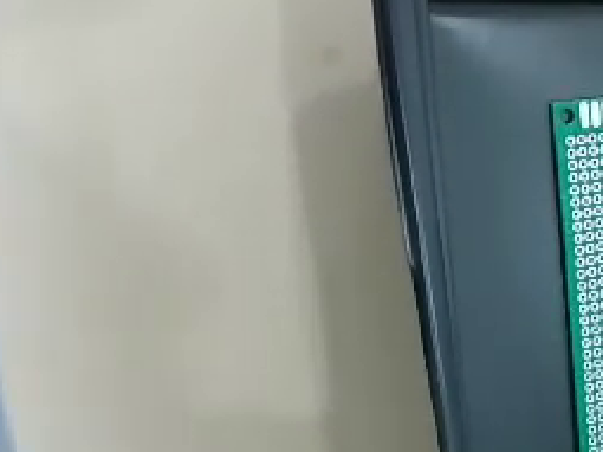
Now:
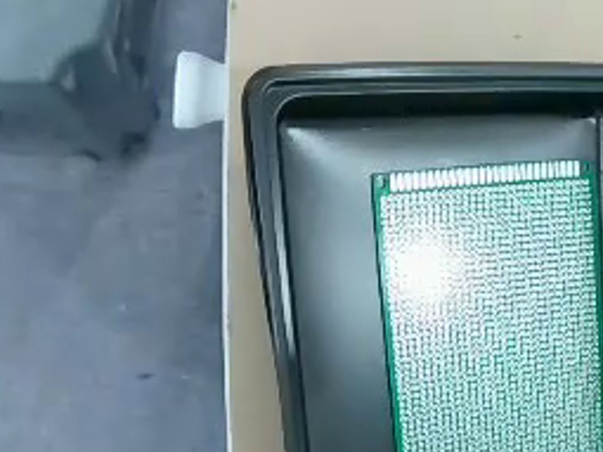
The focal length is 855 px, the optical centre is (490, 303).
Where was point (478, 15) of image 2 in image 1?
out of view
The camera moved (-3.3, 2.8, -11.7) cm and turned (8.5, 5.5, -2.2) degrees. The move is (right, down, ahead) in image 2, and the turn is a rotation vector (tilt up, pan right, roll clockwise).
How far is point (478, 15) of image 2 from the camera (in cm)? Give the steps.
Same point in image 1: out of view, so can't triangulate
Estimated depth ≈ 27.8 cm
